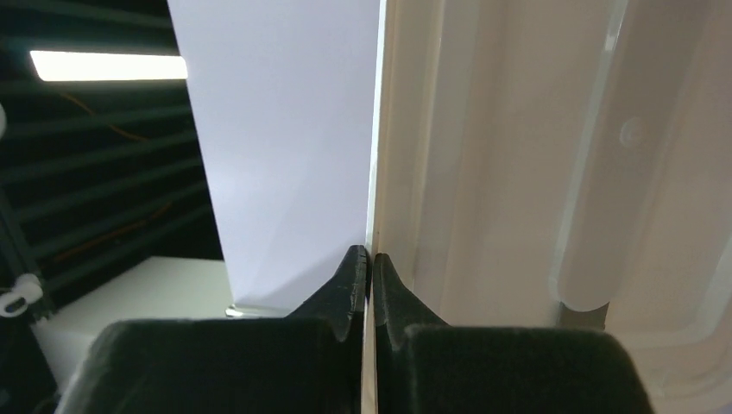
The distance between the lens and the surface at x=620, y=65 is 18 cm.
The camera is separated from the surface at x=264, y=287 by 53 cm.
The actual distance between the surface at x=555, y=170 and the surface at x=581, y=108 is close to 3 cm.
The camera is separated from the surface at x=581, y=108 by 18 cm.
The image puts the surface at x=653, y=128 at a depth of 19 cm.
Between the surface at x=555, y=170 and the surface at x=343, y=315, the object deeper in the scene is the surface at x=555, y=170.
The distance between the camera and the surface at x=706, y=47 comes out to 18 cm.
